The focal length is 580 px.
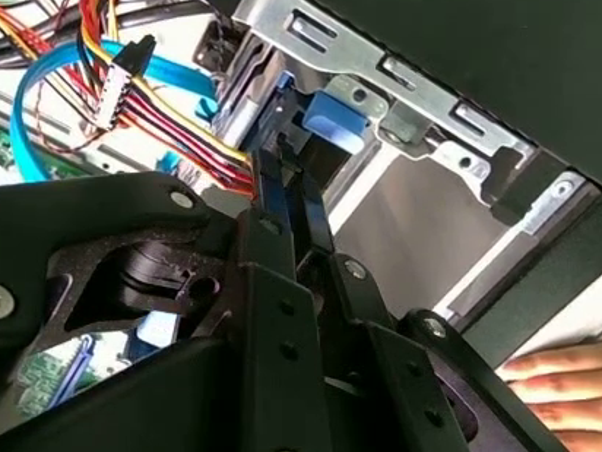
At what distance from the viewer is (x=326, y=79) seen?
0.508ft

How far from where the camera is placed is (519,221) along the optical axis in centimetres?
16.5

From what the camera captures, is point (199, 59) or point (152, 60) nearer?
point (152, 60)

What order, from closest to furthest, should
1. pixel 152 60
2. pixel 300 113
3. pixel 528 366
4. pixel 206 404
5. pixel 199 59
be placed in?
pixel 206 404 < pixel 300 113 < pixel 152 60 < pixel 199 59 < pixel 528 366

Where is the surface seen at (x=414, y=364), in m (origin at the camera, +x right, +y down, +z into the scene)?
(0.018, 0.023, 0.098)

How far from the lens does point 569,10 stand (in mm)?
135

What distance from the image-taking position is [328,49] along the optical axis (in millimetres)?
138

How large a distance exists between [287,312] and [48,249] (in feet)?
0.126

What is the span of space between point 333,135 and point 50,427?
4.41 inches

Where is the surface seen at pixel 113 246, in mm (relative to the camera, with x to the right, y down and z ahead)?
(-32, 3, 96)

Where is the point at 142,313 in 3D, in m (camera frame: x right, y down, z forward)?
(-0.031, 0.017, 0.109)

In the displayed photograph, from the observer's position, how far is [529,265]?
17.0 cm

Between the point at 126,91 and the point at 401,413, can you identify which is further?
the point at 126,91

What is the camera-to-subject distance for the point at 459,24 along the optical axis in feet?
0.439

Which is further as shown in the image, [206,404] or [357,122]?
[357,122]

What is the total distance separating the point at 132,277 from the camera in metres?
0.107

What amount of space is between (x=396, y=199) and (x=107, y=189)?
0.675 feet

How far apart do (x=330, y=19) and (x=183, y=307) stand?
7.3 cm

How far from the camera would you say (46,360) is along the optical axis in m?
0.380

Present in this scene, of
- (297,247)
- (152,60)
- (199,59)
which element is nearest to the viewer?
(297,247)

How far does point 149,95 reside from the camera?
0.490 feet

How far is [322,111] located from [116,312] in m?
0.078

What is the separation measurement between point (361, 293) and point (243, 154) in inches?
2.33
